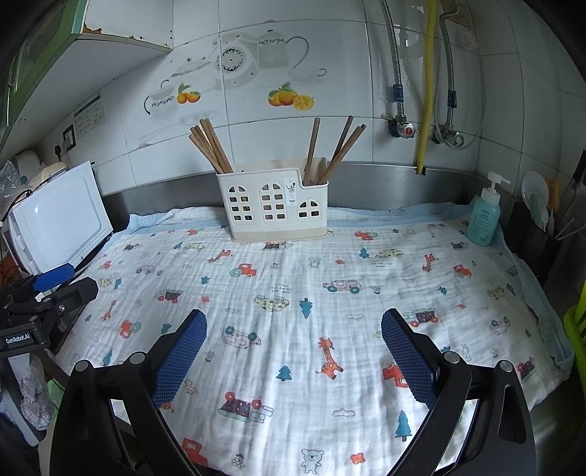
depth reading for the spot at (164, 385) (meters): 0.062
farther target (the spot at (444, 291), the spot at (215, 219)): spot at (215, 219)
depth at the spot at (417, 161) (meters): 0.455
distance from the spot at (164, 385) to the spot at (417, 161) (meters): 0.588
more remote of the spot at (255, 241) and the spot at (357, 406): spot at (255, 241)
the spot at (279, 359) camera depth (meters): 0.231
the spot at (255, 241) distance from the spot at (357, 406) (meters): 0.340
